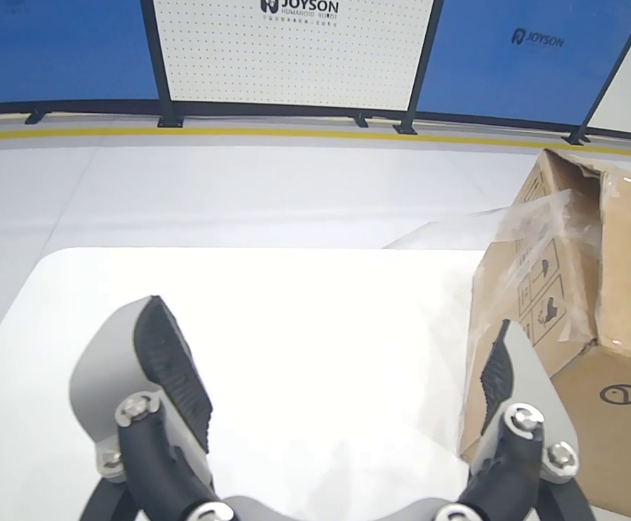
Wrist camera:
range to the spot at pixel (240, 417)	0.3 m
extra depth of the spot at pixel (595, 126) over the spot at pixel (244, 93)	0.4 m
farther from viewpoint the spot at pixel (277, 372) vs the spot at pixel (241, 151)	the spot at pixel (241, 151)
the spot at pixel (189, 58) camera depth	1.9 m
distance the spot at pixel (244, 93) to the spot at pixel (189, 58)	0.3 m
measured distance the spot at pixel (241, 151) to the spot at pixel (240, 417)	1.8 m
